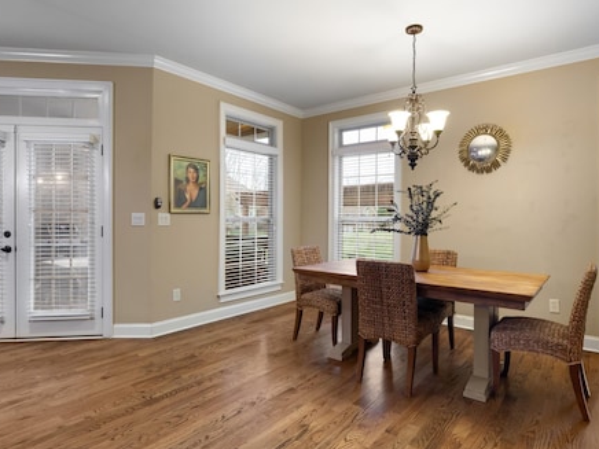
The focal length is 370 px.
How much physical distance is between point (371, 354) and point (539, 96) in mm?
2927

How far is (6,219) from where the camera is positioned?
3532mm

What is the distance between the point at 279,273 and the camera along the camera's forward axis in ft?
16.9

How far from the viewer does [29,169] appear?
11.7 feet

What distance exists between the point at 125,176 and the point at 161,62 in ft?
3.89

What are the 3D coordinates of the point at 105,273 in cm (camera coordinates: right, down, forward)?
(-189, 48, 367)

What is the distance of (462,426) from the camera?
2.12 metres

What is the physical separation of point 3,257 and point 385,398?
361 centimetres

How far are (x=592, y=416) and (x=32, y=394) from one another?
11.7 ft

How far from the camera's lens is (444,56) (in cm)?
348

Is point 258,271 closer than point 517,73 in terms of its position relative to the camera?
No

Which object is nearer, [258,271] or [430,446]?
[430,446]

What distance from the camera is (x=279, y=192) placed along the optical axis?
5.07 m

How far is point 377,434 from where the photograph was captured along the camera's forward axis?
2.05 metres

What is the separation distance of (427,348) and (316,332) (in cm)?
109

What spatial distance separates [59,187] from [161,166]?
0.95 meters

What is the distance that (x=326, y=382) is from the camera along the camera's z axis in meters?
2.69

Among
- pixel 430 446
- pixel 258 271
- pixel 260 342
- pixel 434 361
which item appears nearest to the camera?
pixel 430 446

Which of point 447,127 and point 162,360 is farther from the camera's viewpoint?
point 447,127

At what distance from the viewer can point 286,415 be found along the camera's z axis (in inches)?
88.7

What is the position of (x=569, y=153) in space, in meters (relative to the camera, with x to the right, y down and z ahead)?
(2.51, -0.66, 3.36)

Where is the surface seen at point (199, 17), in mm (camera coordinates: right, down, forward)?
(-769, -1609, 2875)

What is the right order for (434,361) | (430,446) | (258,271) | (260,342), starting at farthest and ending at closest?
(258,271), (260,342), (434,361), (430,446)
